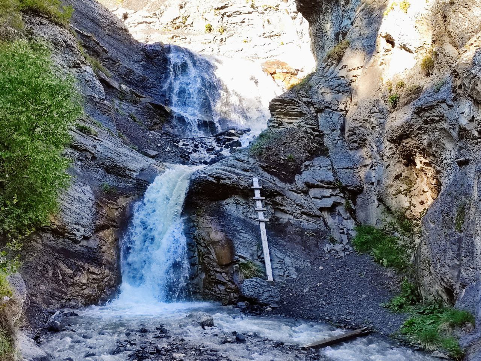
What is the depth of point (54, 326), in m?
7.605
